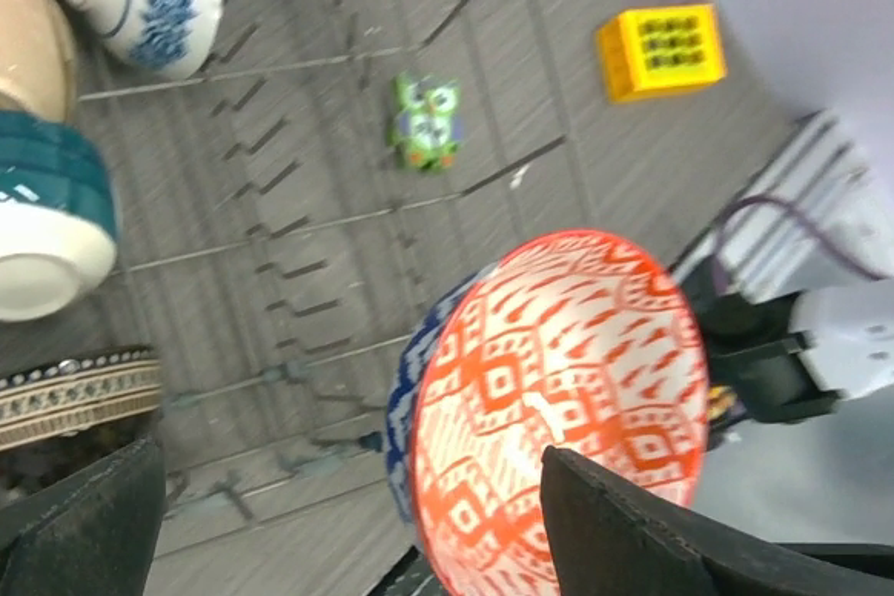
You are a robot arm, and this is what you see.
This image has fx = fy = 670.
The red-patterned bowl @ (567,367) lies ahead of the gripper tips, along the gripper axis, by 0.068 meters.
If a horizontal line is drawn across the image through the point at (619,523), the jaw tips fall above it.
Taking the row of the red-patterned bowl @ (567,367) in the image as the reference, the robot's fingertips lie below it.
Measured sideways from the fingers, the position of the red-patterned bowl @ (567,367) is 0.074 meters to the right.
